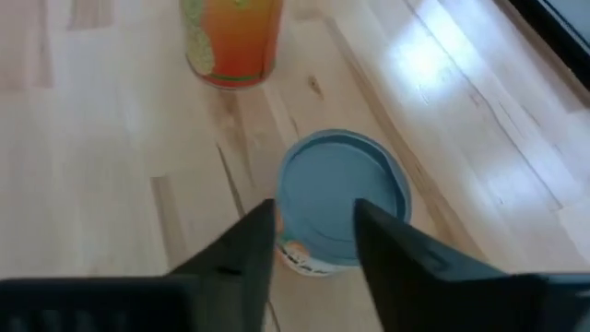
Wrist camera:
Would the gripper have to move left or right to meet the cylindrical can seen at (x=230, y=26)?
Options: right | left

left

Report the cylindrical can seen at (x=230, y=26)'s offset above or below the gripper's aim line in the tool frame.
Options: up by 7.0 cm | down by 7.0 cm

up by 7.0 cm

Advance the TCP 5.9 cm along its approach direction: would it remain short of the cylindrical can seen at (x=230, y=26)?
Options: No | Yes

Yes

